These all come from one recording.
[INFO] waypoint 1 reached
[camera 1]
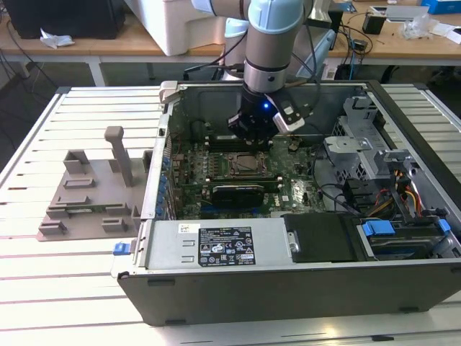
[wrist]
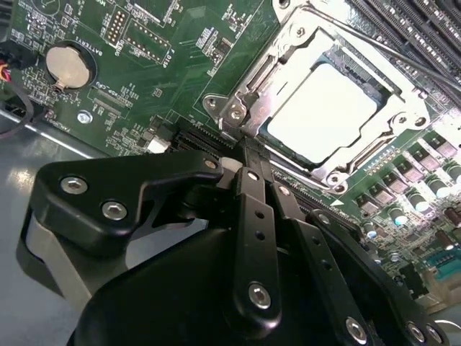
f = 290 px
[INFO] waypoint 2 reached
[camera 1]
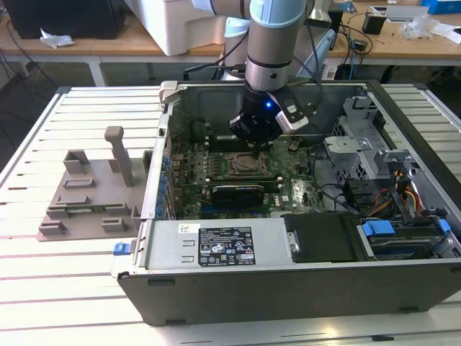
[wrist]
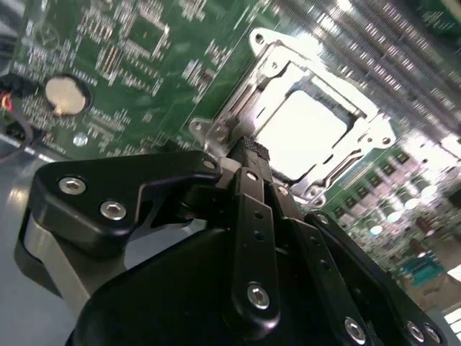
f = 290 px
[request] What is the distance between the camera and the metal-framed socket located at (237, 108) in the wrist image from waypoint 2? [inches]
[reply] Somewhere near 6 inches.
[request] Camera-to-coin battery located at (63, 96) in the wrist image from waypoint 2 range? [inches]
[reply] Roughly 6 inches from the viewpoint.
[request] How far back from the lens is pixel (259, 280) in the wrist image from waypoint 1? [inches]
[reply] Close to 3 inches.
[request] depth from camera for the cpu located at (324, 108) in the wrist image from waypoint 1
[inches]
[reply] Maybe 5 inches.
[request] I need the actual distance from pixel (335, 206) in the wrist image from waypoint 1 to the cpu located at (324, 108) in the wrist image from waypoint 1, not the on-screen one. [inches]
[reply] 3 inches or so.
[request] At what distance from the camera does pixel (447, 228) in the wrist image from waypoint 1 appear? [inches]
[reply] Close to 8 inches.
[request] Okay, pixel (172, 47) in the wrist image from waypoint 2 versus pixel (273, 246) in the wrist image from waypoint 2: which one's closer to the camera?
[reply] Pixel (273, 246) in the wrist image from waypoint 2 is closer.
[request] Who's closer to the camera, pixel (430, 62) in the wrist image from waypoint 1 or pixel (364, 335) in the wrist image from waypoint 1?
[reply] Pixel (364, 335) in the wrist image from waypoint 1, I think.
